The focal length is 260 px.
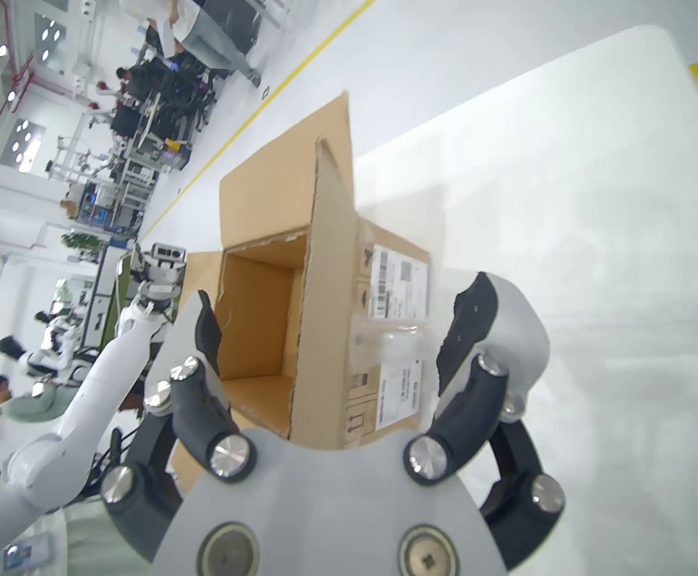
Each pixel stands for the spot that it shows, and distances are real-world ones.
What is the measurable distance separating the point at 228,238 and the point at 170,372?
38.3 cm

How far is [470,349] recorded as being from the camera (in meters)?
0.080

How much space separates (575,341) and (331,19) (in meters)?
2.599

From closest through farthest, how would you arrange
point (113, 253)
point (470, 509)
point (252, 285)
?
point (470, 509)
point (252, 285)
point (113, 253)

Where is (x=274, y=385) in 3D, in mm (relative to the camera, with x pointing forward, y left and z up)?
(450, 112, -188)

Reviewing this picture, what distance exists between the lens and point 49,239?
14.188ft

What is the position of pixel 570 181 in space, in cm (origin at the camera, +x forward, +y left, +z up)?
(25.7, -24.9, 10.2)

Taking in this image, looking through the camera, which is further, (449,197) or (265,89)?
(265,89)

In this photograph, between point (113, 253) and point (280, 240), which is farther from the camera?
point (113, 253)

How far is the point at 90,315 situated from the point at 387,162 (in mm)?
2034

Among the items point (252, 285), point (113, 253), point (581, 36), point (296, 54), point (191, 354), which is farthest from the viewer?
point (296, 54)

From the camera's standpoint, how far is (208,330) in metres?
0.098

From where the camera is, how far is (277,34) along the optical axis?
2.563 metres

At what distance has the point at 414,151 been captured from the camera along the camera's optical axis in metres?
0.410

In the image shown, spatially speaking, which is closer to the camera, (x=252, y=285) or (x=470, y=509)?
(x=470, y=509)

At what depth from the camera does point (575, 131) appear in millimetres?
258

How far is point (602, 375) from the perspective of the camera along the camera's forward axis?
8.60 inches

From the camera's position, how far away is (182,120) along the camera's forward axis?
375.0 centimetres

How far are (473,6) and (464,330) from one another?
1641 millimetres

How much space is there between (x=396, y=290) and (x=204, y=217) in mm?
3090

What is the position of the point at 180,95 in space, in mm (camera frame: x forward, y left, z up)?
(3530, 2219, 2584)

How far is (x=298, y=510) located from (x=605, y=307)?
0.315 metres

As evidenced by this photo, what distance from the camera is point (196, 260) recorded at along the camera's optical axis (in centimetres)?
49.6
